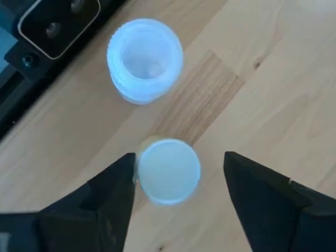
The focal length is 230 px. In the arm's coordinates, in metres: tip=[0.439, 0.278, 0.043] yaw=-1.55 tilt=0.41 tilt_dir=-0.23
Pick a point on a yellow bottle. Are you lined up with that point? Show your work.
Yellow bottle: pixel (169, 171)
Going straight down, the gripper lands at: (182, 164)
Gap right in the image ≈ -0.009 m
Gap up in the image ≈ 0.000 m
Image right, in the arm's axes = (cos(yaw), sin(yaw)) = (cos(-1.55), sin(-1.55)) = (0.021, -1.000)
Image up, in the arm's axes = (-sin(yaw), cos(yaw)) = (1.000, 0.021)
Move = gap right · image right + gap up · image up = -0.009 · (0.021, -1.000) + 0.000 · (1.000, 0.021) = (0.000, 0.009) m
Goal = tip + move = (0.439, 0.278) + (0.000, 0.009) = (0.439, 0.287) m
Distance to move = √(0.000² + 0.009²) = 0.009 m
Lined up (within 0.02 m)? 0.009 < 0.02, so yes
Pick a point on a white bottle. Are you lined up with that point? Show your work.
White bottle: pixel (144, 59)
Going straight down, the gripper lands at: (182, 164)
Gap right in the image ≈ -0.019 m
Gap up in the image ≈ 0.043 m
Image right, in the arm's axes = (cos(yaw), sin(yaw)) = (cos(-1.55), sin(-1.55)) = (0.021, -1.000)
Image up, in the arm's axes = (-sin(yaw), cos(yaw)) = (1.000, 0.021)
Move = gap right · image right + gap up · image up = -0.019 · (0.021, -1.000) + 0.043 · (1.000, 0.021) = (0.043, 0.020) m
Goal = tip + move = (0.439, 0.278) + (0.043, 0.020) = (0.482, 0.298) m
Distance to move = √(0.043² + 0.020²) = 0.047 m
Lined up (within 0.02 m)? 0.047 ≥ 0.02, so no
